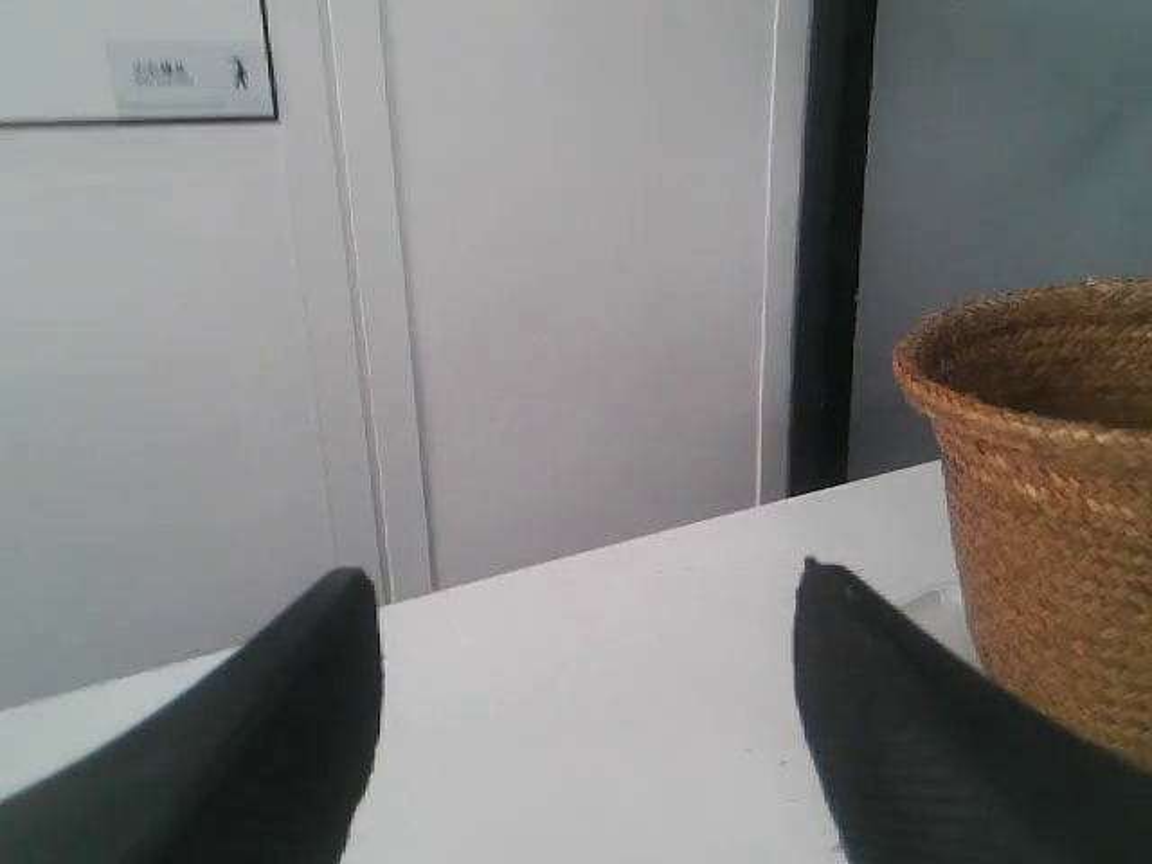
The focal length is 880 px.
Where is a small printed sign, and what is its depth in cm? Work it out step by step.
Location: (162, 80)
Edges: (190, 42), (190, 117)
Apparent size = 117 - 42 = 75 px
True size: about 6.7 cm
Depth = focal length * true size / apparent size = 880 * 6.7 / 75 = 78.6 cm
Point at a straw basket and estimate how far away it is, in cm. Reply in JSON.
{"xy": [1030, 382], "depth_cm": 60.4}
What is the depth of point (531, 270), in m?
1.006
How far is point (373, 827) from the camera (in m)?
0.491
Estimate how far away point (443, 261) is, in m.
0.966
